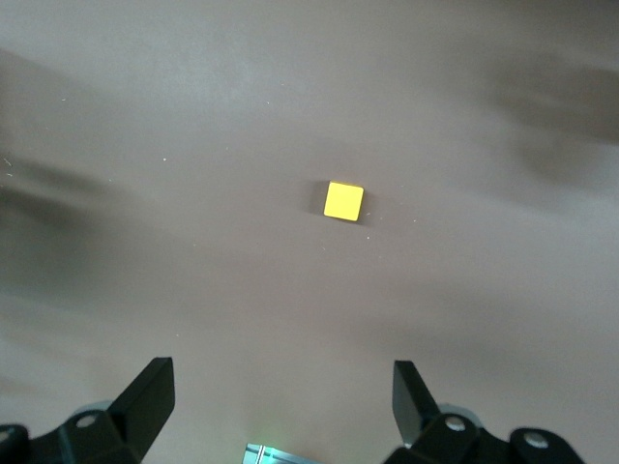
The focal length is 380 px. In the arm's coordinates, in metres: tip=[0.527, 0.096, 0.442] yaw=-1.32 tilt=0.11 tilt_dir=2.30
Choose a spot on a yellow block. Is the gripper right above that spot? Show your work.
Yellow block: pixel (343, 201)
Going straight down, the gripper lands at: (328, 224)
Error right in the picture ≈ 0.024 m
Error up in the picture ≈ 0.039 m
Picture right, in the arm's axes = (cos(yaw), sin(yaw)) = (cos(-1.32), sin(-1.32)) = (0.248, -0.969)
Picture up, in the arm's axes = (-sin(yaw), cos(yaw)) = (0.969, 0.248)
Move = error right * picture right + error up * picture up = 0.024 * (0.248, -0.969) + 0.039 * (0.969, 0.248) = (0.044, -0.014) m
Goal = tip + move = (0.527, 0.096) + (0.044, -0.014) = (0.571, 0.082) m
Distance to move = sqrt(0.044^2 + (-0.014)^2) = 0.046 m
Lined up (within 0.02 m)? 0.046 >= 0.02, so no
